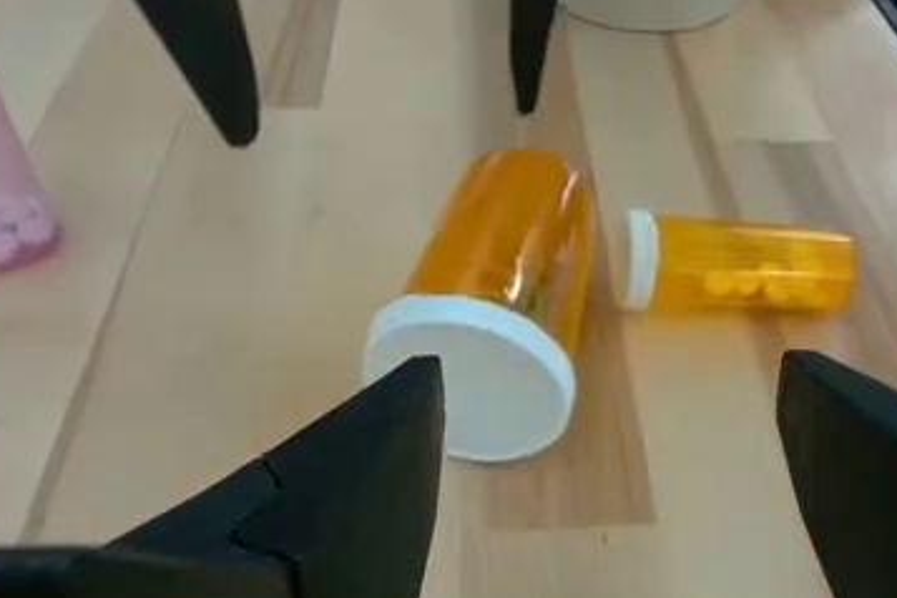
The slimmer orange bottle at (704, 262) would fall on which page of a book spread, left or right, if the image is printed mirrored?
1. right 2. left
2
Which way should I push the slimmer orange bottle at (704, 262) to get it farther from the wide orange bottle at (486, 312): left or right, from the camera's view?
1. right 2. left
1
